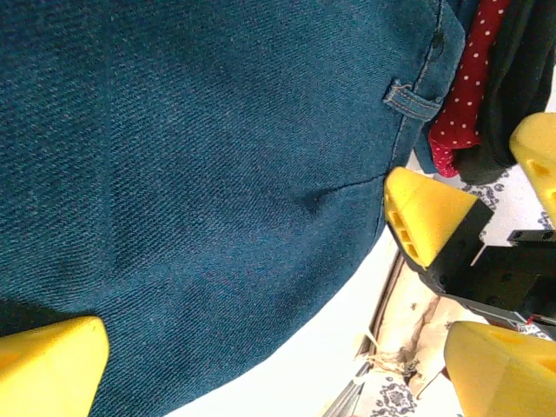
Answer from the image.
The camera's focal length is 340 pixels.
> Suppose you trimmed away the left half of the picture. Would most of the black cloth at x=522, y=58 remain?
yes
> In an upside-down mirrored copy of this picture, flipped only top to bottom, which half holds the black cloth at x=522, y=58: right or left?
right
